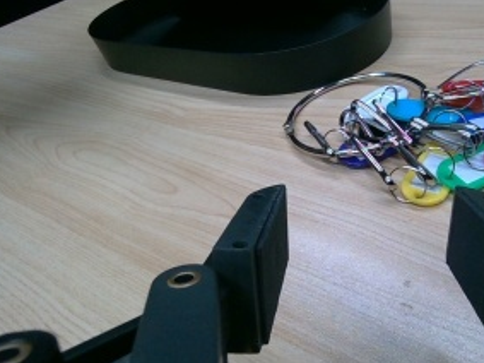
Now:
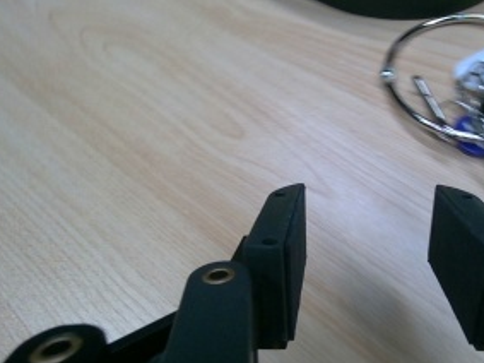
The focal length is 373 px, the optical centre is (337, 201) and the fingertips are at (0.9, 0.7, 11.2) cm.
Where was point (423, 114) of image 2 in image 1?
[315, 148]
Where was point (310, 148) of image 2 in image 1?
[228, 189]
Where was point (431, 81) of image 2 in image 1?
[325, 125]
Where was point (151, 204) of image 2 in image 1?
[98, 252]
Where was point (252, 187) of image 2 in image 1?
[181, 225]
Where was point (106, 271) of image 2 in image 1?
[56, 308]
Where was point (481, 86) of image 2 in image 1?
[354, 117]
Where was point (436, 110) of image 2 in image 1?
[322, 140]
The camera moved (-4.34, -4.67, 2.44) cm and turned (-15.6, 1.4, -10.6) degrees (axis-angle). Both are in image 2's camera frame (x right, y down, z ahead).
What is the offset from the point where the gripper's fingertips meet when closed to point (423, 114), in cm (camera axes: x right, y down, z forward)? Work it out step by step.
In image 1: (315, 148)
Lens distortion: small
Corrected for the turn = (315, 148) rotated by (15.6, -1.4, 10.6) degrees = (325, 33)
Shift in x = 325 - 423 = -98 px
Pixels from centre = 325 - 337 = -12 px
Depth = (focal length × move right - pixels from centre × move ahead) / shift = (373 × (-4.34) - (-12) × 2.44) / (-98) = (-1618.82 - (-29.28)) / (-98) = -1589.54 / (-98) = 16.2 cm
Right of the camera = (x - centre x) × depth / focal length = (423 - 337) × 16.2 / 373 = 3.7 cm
Down from the camera = (y - centre y) × depth / focal length = (114 - 201) × 16.2 / 373 = -3.8 cm
Offset = (right, down, depth) - fingertips = (3.7, -3.8, 16.2) - (0.9, 0.7, 11.2) = (2.8, -4.5, 5.0) cm
Between the fingers? no
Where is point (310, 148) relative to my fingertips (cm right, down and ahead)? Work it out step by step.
In image 1: (228, 189)
Lens distortion: small
Corrected for the turn = (228, 189) rotated by (15.6, -1.4, 10.6) degrees = (226, 61)
Shift in y = 61 - 148 = -87 px
Pixels from centre = 61 - 201 = -140 px
Depth = (focal length × move down - pixels from centre × move ahead) / shift = (373 × (-4.67) - (-140) × 2.44) / (-87) = (-1741.91 - (-341.6)) / (-87) = -1400.31 / (-87) = 16.1 cm
Right of the camera = (x - centre x) × depth / focal length = (310 - 337) × 16.1 / 373 = -1.2 cm
Down from the camera = (y - centre y) × depth / focal length = (148 - 201) × 16.1 / 373 = -2.3 cm
Offset = (right, down, depth) - fingertips = (-1.2, -2.3, 16.1) - (0.9, 0.7, 11.2) = (-2.1, -3.0, 4.9) cm
Between the fingers? no
